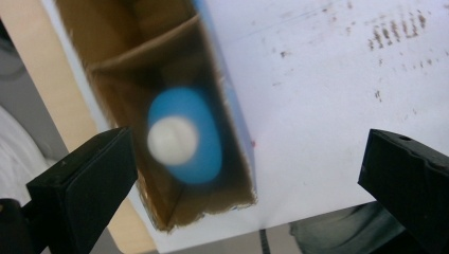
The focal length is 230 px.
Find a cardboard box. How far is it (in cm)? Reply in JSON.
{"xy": [139, 38], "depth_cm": 30.4}
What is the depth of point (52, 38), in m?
0.35
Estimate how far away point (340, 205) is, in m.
0.36
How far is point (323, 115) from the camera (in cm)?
33.3
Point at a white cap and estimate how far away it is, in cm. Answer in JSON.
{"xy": [172, 140], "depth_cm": 14.9}
